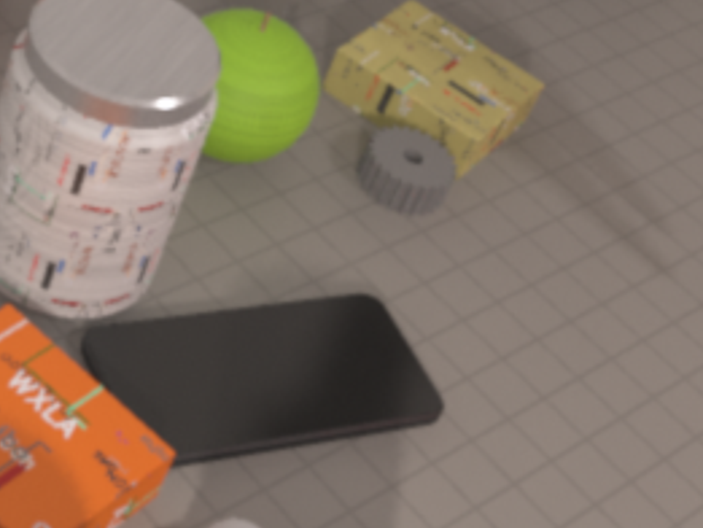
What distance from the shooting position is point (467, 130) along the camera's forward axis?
2.753 ft

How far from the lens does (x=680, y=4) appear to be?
41.64 inches

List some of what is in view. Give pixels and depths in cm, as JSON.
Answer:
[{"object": "jar", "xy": [92, 146], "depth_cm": 62.1}]

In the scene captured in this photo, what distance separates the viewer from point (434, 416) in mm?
721

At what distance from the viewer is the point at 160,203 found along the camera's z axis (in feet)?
2.161

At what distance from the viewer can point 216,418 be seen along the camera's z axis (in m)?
0.674

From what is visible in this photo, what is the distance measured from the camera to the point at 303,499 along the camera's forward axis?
672 mm
